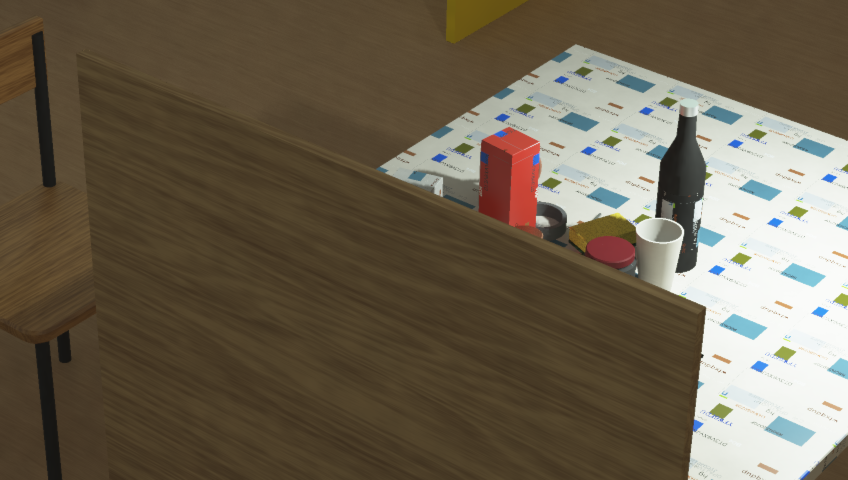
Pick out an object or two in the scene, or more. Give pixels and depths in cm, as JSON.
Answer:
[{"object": "sponge", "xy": [602, 229], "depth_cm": 356.9}, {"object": "cup", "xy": [658, 250], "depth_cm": 340.0}]

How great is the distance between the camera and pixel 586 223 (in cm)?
358.5

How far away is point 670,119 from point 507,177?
62.2cm

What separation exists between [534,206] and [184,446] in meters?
0.706

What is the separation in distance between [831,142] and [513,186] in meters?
0.757

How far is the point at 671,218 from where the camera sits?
3.464 meters

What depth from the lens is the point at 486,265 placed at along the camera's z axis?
2.720 m

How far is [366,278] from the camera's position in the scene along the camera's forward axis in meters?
2.877

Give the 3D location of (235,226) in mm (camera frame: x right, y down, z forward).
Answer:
(-268, -19, 3005)

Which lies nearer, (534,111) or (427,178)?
(427,178)

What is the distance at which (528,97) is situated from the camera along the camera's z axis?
13.201 feet

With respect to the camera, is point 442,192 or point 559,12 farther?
point 559,12

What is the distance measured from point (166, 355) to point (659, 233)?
32.80 inches

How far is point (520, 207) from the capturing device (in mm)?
3490

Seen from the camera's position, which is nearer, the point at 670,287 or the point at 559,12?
the point at 670,287

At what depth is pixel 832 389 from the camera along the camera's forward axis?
3.250 metres

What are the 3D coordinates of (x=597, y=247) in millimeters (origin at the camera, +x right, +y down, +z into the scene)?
(279, 12, 3405)

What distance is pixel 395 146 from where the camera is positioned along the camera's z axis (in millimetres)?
5601
